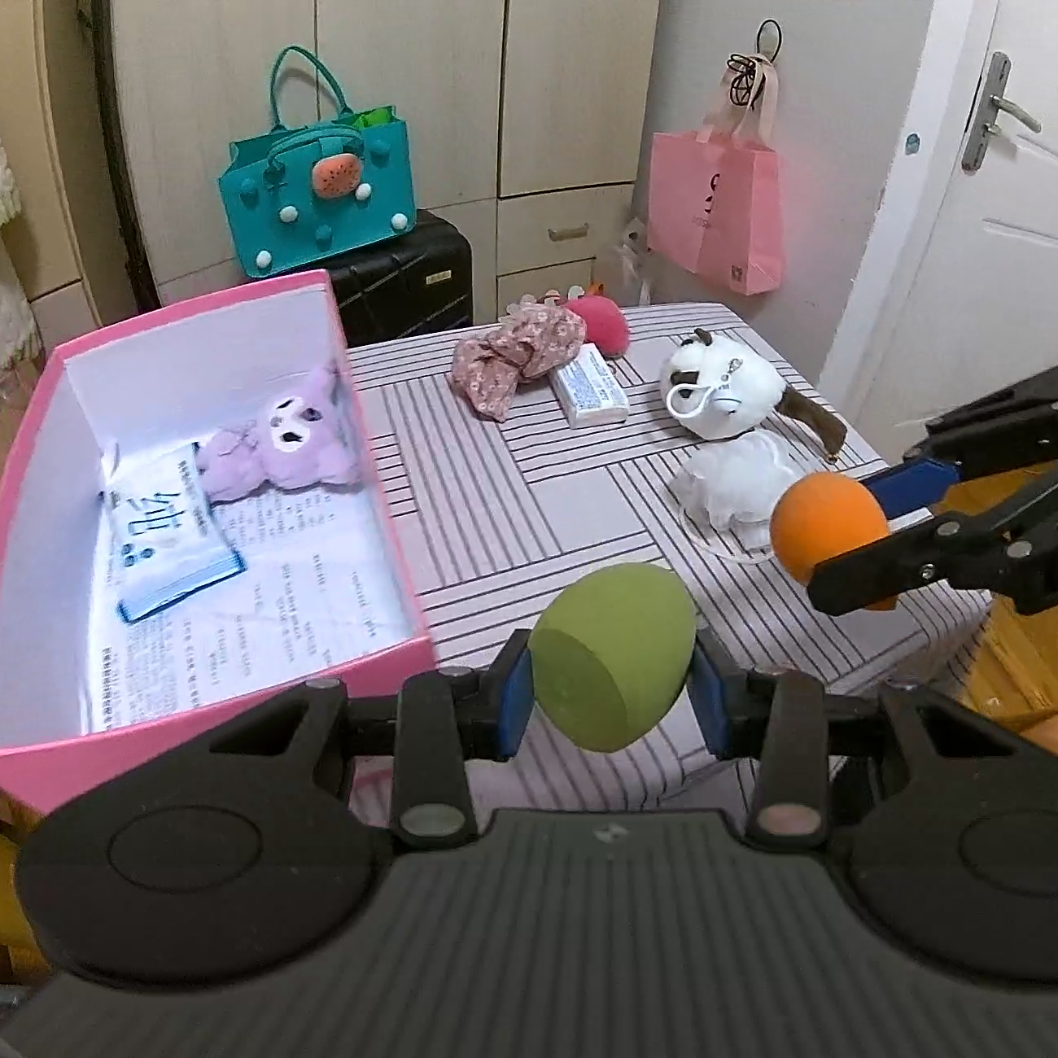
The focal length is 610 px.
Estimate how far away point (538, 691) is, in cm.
13.7
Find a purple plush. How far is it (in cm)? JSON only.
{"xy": [291, 443], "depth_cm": 33.2}
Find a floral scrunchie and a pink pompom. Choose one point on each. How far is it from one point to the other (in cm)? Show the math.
Floral scrunchie: pixel (515, 358), depth ≈ 39.8 cm
Pink pompom: pixel (605, 321), depth ≈ 47.1 cm
Difference in the image plane ≈ 7.6 cm
Depth difference = 47.1 - 39.8 = 7.3 cm
Distance = √(difference in the image plane² + depth difference²) = √(7.6² + 7.3²) = 10.5 cm
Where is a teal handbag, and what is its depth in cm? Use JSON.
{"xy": [320, 203], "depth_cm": 76.3}
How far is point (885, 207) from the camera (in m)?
0.765
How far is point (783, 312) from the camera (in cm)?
102.5
